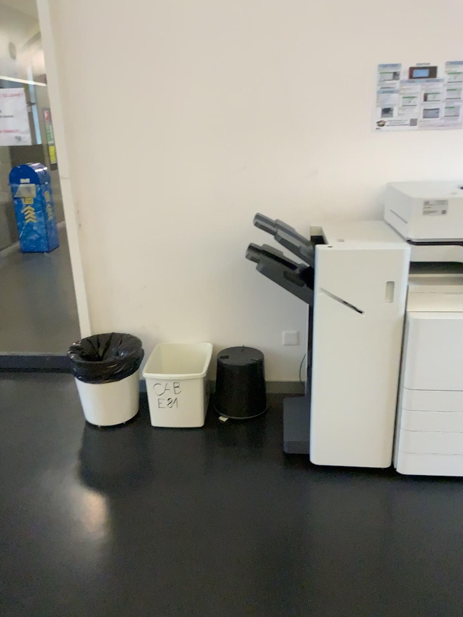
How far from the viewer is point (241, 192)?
260 cm

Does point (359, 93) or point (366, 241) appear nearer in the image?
point (366, 241)

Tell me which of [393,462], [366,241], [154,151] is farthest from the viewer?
[154,151]

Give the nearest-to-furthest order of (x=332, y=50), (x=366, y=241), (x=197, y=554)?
(x=197, y=554), (x=366, y=241), (x=332, y=50)

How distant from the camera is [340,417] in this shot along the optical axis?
217 centimetres

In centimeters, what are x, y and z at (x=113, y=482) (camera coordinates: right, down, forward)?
(-51, 78, 222)

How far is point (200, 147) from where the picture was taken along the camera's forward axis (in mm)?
2541

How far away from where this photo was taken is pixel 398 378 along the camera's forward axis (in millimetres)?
2084

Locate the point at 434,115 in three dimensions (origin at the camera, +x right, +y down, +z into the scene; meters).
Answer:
(0.95, -0.87, 2.41)

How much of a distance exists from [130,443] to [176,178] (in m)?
1.34

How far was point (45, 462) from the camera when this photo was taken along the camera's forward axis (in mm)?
2371

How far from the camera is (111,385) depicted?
8.40 feet

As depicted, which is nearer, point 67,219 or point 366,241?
point 366,241

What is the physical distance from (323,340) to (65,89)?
1.71m

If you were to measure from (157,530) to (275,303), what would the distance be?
1.32 meters

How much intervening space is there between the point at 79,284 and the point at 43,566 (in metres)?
1.46

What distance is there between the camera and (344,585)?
170 centimetres

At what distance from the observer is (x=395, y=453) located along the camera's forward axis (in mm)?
2189

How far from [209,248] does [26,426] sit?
1327 mm

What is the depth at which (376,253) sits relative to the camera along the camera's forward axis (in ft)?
6.28

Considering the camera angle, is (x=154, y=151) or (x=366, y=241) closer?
(x=366, y=241)

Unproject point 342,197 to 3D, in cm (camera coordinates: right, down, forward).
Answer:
(56, -52, 257)

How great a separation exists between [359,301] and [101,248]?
4.73 feet
